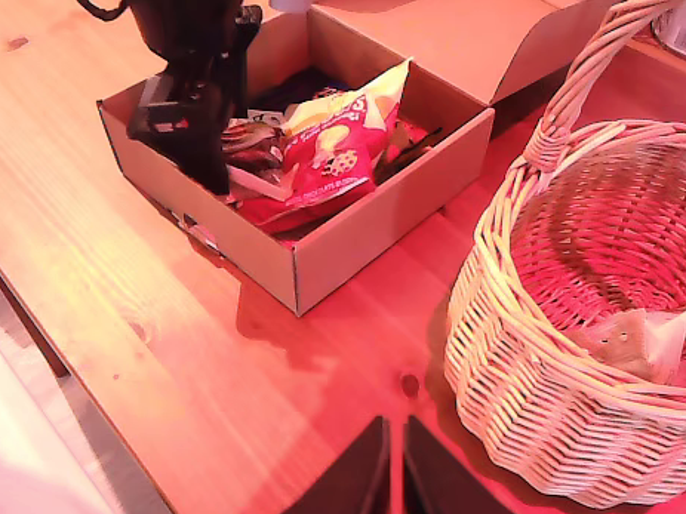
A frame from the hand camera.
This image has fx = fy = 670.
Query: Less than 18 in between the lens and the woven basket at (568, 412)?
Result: Yep.
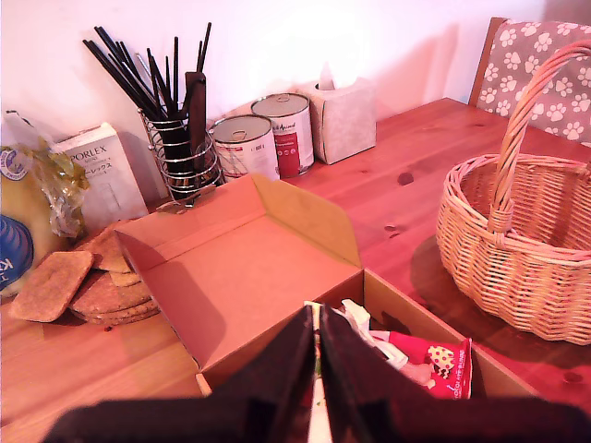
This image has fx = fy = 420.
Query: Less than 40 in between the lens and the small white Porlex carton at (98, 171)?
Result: Yep.
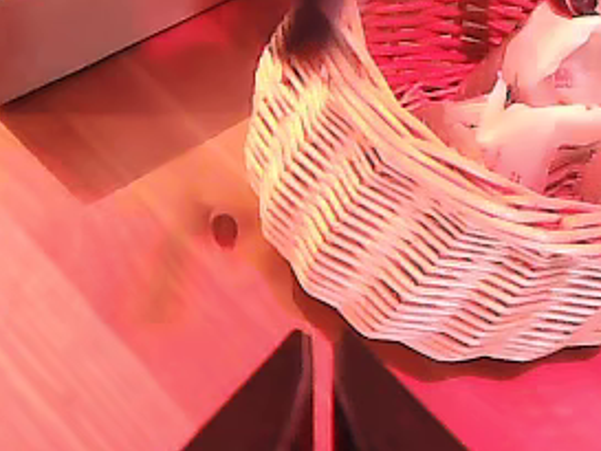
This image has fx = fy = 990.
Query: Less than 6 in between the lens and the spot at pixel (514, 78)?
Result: Nope.
